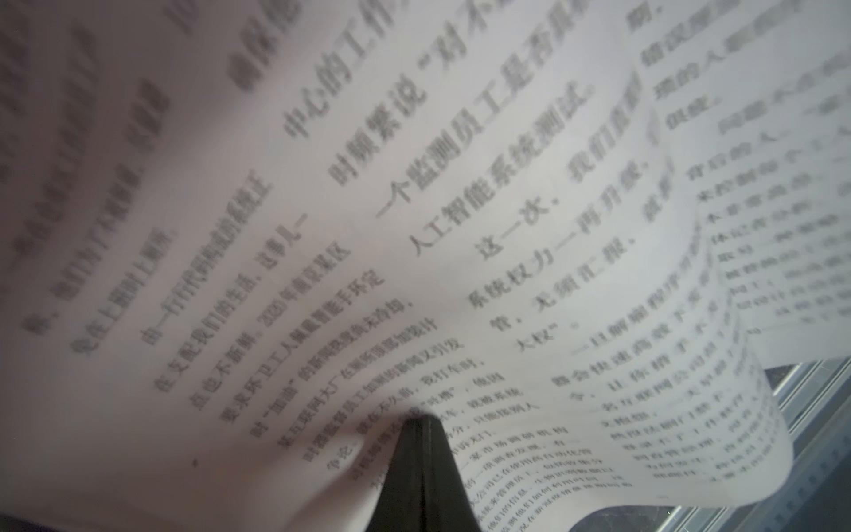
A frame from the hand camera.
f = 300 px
By how much should the gripper move forward to bring its tips level with the printed page seen at (746, 72)?
Roughly 24mm.

What's the left-right separation from the fingertips to the printed page seen at (746, 72)?
81mm to the right.

In the wrist image, what vertical offset does the printed page seen at (746, 72) have from the end effector's pointing axis?
94mm up.

